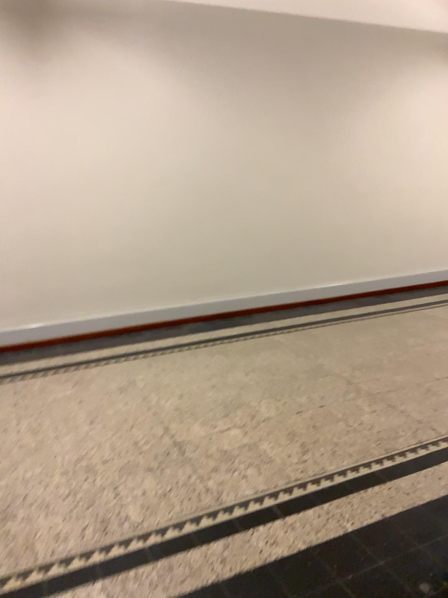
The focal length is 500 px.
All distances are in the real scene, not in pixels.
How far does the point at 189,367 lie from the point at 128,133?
222cm

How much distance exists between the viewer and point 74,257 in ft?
15.0

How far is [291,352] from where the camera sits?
4.25 meters

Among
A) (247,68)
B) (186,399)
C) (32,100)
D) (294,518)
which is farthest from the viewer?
(247,68)

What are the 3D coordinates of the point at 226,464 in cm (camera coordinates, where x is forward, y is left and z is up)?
(262, -2, -91)

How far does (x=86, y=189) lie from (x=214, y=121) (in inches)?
56.5

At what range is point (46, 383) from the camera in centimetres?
372

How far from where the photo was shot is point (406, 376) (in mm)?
3740

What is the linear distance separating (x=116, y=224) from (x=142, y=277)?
58cm

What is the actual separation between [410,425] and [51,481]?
6.80ft

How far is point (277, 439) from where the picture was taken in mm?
2863

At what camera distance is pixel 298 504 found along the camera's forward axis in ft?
7.52

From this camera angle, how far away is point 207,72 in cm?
477

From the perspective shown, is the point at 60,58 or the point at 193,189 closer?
the point at 60,58

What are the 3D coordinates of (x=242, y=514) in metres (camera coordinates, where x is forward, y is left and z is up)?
(2.24, -0.09, -1.00)

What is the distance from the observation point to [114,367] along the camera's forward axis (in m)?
4.03

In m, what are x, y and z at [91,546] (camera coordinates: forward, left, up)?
(2.06, 0.55, -1.06)

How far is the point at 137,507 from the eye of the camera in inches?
90.7

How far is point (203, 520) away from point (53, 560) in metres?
0.63

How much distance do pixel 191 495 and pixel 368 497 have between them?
2.76ft

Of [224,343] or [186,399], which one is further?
[224,343]

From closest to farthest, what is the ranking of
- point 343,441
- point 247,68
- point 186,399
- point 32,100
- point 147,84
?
point 343,441
point 186,399
point 32,100
point 147,84
point 247,68

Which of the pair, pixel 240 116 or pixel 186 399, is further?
pixel 240 116
